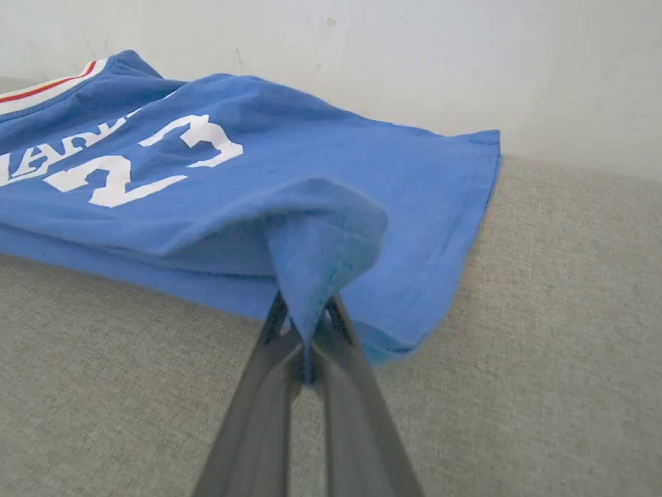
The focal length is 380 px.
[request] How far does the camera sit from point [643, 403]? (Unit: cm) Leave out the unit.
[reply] 16.8
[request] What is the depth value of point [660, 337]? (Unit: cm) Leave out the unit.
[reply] 19.2
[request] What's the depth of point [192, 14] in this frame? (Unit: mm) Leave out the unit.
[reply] 448
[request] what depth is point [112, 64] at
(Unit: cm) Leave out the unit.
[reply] 35.1
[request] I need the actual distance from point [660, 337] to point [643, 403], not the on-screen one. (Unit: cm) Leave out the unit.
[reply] 4.3
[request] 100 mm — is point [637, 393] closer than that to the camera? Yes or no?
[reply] no
